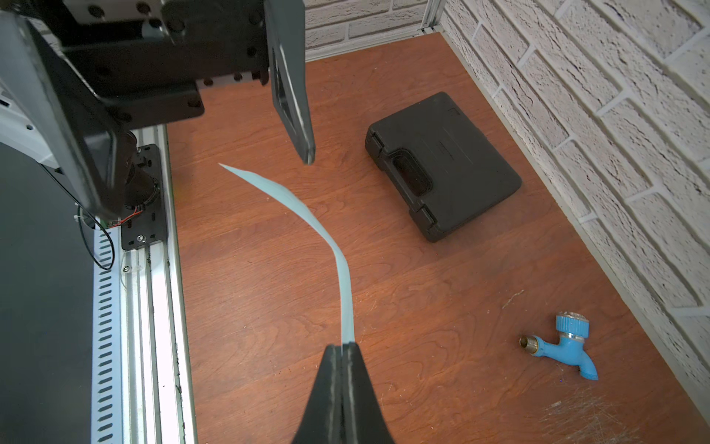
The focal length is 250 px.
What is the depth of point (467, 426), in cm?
36.5
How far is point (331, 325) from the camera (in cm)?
40.3
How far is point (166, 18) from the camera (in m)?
0.132
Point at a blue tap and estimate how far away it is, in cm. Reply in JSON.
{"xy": [565, 345], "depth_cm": 38.2}
